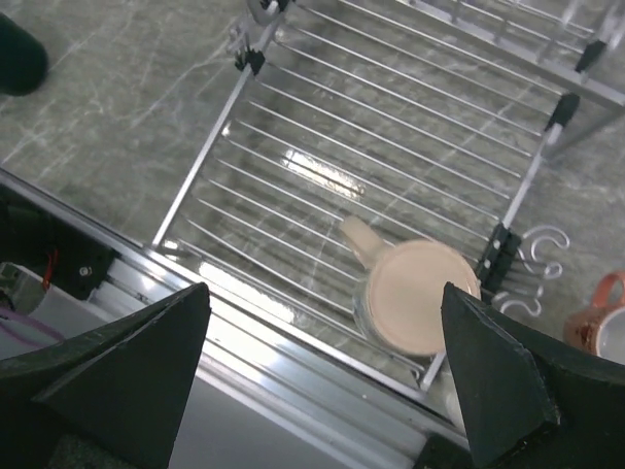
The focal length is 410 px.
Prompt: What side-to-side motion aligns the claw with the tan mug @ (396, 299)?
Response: right: 4 centimetres

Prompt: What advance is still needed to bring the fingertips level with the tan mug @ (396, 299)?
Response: roughly 6 centimetres

